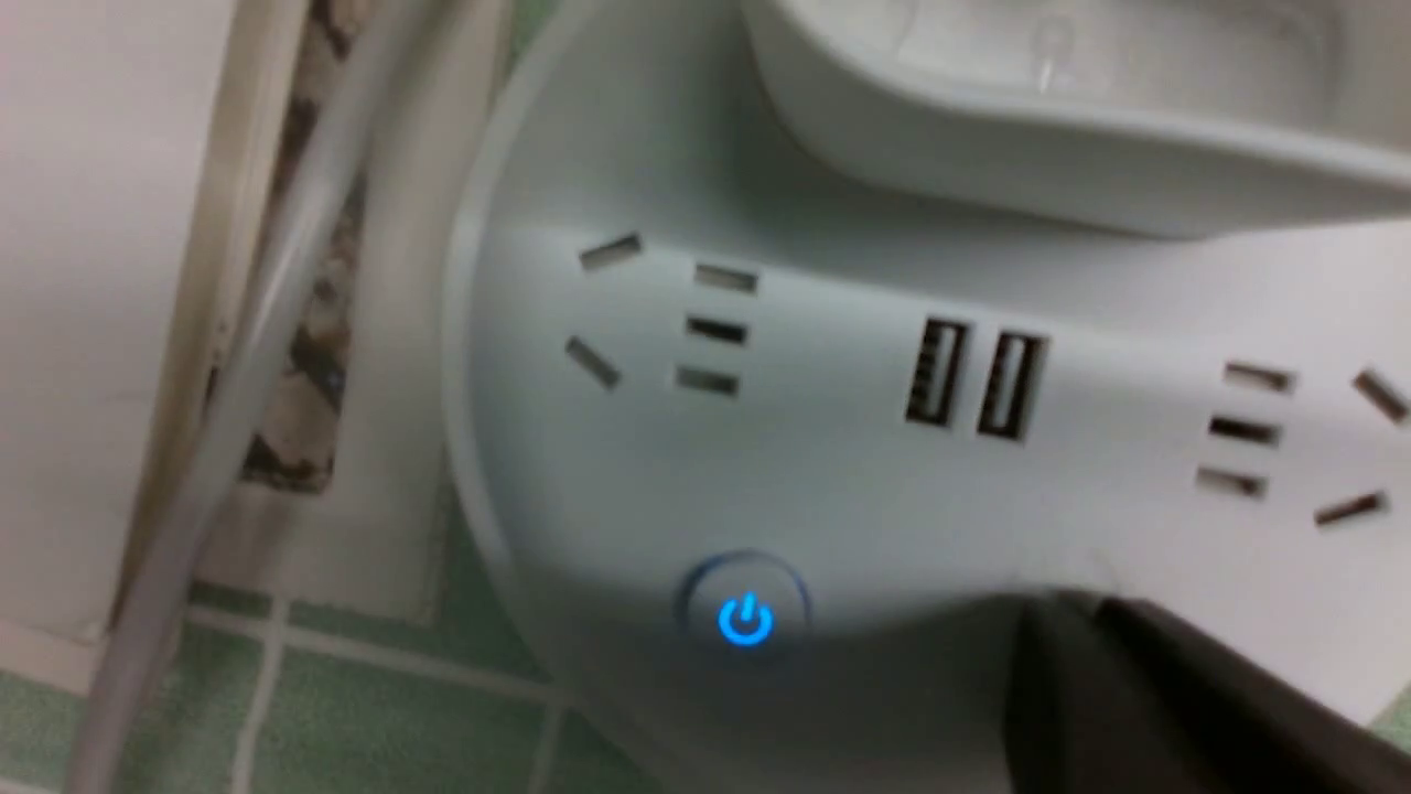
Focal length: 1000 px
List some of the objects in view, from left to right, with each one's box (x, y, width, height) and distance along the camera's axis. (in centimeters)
- white cable: [65, 0, 376, 794], 12.5 cm
- white power strip: [443, 0, 968, 794], 12.3 cm

